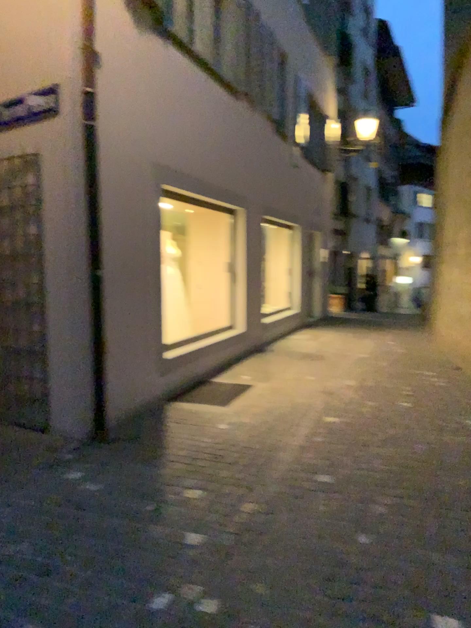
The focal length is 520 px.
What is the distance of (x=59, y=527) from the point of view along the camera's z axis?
2.58 metres

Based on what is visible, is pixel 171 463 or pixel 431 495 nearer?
pixel 431 495

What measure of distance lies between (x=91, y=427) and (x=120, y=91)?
9.02 feet

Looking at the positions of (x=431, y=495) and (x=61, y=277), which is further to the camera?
(x=61, y=277)

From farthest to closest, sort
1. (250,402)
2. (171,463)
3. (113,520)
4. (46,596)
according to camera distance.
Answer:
(250,402) → (171,463) → (113,520) → (46,596)

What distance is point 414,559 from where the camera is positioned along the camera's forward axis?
7.59 ft

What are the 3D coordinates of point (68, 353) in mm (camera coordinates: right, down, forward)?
(-1214, 338, 3836)

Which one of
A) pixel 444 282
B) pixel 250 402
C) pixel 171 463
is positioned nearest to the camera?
pixel 444 282

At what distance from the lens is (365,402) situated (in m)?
4.73

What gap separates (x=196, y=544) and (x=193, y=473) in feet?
2.64

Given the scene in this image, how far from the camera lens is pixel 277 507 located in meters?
2.84

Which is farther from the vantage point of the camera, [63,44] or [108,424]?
[108,424]

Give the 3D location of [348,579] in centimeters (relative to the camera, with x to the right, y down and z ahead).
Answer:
(47, 113, 219)

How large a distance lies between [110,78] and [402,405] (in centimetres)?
367

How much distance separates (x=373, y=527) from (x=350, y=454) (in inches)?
38.5

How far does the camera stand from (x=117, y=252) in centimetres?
441

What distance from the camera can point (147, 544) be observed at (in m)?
2.47

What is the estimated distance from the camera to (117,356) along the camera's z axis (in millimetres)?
4422

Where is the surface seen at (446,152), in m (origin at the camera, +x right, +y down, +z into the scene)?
(0.68, -0.50, 1.69)

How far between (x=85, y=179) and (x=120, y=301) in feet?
3.44

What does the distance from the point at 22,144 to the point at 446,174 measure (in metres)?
3.32

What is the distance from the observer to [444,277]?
1.55 m

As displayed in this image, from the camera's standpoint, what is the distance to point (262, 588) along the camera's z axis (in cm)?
215
